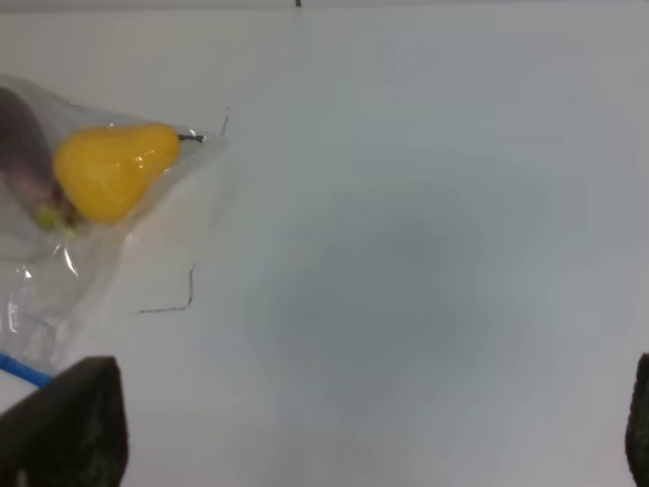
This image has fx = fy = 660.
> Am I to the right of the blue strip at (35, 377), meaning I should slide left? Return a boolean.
true
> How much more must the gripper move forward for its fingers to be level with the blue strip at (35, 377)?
26.9 cm along the approach axis.
